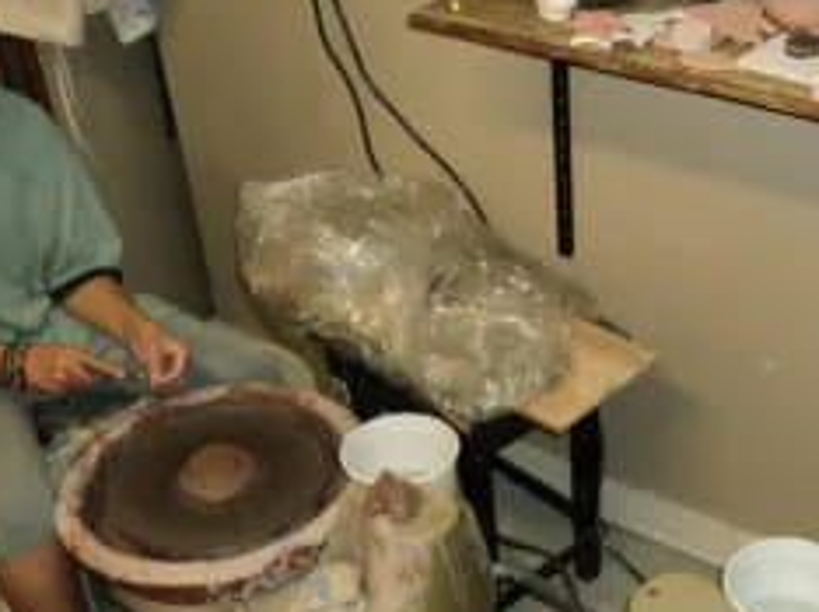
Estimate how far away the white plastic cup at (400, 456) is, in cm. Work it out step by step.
Opposite edges: (340, 443), (460, 453)
True span ≈ 18.0 cm
Span in the image = √((460 - 340)² + (453 - 443)²) = 120 px
Focal length ≈ 1290 px
Depth = focal length · true span / span in the image = 1290 · 18.0 / 120 = 193.5 cm
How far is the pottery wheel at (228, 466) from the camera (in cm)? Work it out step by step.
Opposite edges: (81, 502), (342, 469)
True span ≈ 37.8 cm
Span in the image = √((342 - 81)² + (502 - 469)²) = 263 px
Depth = focal length · true span / span in the image = 1290 · 37.8 / 263 = 185.4 cm
